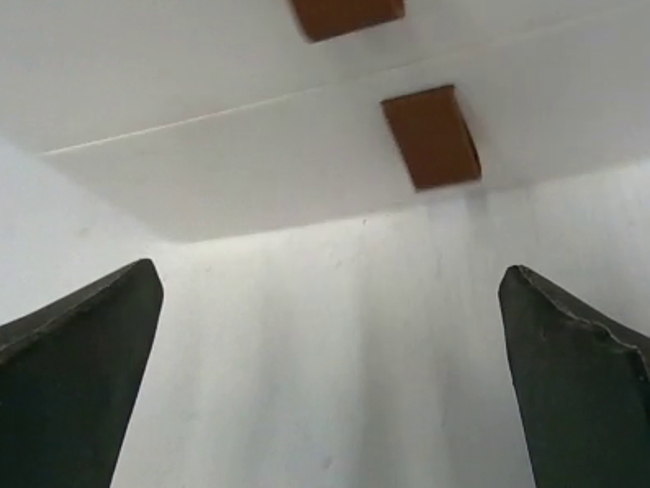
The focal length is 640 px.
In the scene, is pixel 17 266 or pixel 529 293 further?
pixel 17 266

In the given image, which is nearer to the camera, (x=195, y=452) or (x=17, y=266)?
(x=195, y=452)

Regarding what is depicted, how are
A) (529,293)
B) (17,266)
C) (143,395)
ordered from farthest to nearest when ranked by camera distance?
(17,266) → (143,395) → (529,293)

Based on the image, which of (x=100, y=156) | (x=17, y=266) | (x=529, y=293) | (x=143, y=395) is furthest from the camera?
(x=17, y=266)

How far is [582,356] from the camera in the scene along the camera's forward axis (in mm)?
99

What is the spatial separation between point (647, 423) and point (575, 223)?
131 mm

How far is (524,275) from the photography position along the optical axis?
13.5 centimetres

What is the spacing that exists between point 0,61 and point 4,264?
0.169 meters

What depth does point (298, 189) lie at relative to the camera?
209mm

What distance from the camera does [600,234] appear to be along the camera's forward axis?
0.636 feet

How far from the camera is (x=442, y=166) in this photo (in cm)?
17.2

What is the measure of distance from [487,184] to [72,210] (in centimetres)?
18.8

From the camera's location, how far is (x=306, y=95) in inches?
6.35

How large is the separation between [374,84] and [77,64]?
71mm

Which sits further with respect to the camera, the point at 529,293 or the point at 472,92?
the point at 472,92

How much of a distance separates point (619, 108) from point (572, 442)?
0.099 metres

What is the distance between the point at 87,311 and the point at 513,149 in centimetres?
12.6

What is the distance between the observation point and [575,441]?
0.102 m

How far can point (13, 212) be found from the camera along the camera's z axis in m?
0.310

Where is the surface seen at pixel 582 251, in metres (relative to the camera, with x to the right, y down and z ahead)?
(0.079, 0.002, 0.194)

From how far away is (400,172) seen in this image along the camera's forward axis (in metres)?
0.197

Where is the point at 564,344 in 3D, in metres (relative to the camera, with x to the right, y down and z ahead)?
(0.040, 0.017, 0.107)

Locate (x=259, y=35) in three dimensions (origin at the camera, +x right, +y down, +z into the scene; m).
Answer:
(-0.014, -0.046, 0.141)
